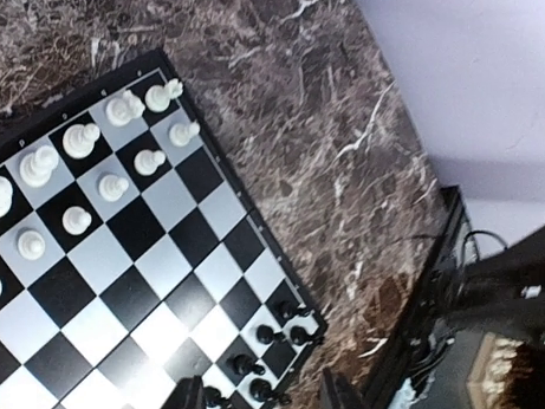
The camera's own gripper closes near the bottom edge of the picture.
For the fingers to line up with the board @ (140, 336), the hand should shift 75 mm left.
The forward offset of the board @ (140, 336) from the gripper's fingertips along the approach axis is 114 mm.
